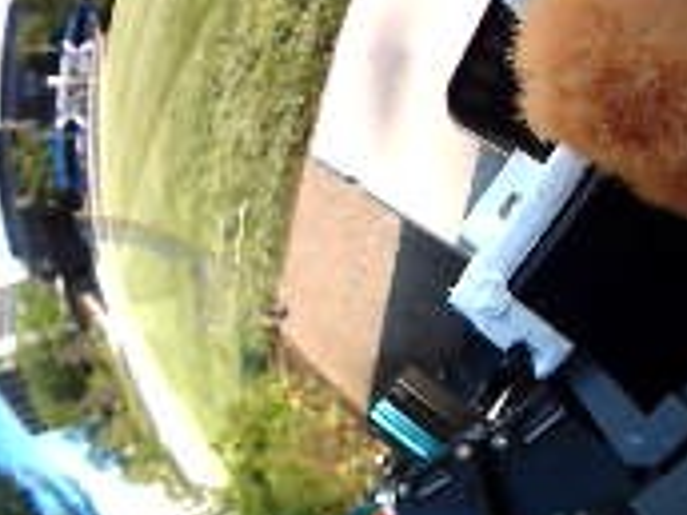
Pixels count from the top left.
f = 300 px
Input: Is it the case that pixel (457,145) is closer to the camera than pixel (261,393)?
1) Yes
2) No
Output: 1) Yes
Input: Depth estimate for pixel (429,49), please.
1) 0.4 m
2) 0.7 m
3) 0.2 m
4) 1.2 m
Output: 1) 0.4 m
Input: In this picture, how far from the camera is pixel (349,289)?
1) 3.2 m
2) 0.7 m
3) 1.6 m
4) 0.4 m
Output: 3) 1.6 m
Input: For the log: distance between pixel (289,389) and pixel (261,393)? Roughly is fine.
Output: 0.2 m
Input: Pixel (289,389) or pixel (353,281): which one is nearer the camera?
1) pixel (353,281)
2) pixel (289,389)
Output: 1) pixel (353,281)
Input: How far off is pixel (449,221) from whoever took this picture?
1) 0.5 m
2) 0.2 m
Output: 1) 0.5 m
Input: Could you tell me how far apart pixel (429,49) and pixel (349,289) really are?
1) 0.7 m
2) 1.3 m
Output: 2) 1.3 m
